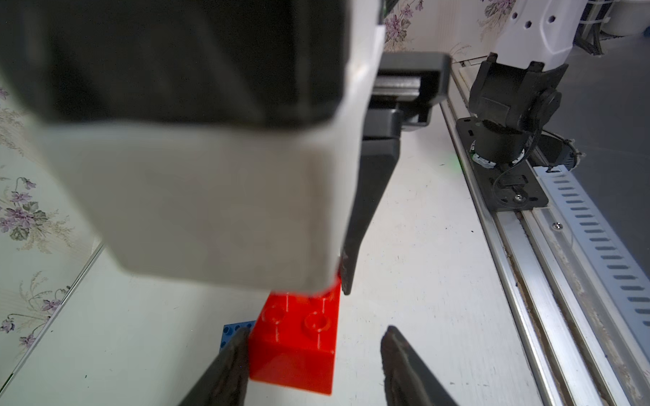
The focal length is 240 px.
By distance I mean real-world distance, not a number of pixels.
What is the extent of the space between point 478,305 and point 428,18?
0.56 m

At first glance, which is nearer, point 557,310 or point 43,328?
point 557,310

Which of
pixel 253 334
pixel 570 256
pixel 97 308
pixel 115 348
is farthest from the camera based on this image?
pixel 97 308

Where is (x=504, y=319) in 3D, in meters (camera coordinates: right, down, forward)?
(0.196, 0.120, 0.271)

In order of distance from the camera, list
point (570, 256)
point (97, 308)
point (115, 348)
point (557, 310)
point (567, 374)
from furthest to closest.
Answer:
1. point (97, 308)
2. point (115, 348)
3. point (570, 256)
4. point (557, 310)
5. point (567, 374)

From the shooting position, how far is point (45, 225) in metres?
0.46

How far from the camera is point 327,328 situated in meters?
0.10

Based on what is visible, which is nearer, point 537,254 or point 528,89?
point 528,89

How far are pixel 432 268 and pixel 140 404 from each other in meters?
0.41

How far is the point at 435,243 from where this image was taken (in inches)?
13.33

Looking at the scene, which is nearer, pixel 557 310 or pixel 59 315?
pixel 557 310

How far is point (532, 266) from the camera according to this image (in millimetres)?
296

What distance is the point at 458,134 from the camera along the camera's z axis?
452 millimetres

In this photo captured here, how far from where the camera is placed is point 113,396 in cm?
31.5

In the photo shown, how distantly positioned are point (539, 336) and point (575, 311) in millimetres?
45

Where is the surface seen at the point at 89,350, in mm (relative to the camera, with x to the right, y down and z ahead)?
(-364, 214, 364)

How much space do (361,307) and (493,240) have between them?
0.19m

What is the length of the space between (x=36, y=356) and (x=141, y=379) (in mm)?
231

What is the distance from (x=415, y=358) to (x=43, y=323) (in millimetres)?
678

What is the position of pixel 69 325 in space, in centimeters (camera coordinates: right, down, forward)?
(-43.8, 19.6, 40.2)

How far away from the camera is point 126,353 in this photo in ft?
1.14

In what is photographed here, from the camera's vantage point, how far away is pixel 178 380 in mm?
308

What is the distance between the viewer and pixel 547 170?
0.36 metres
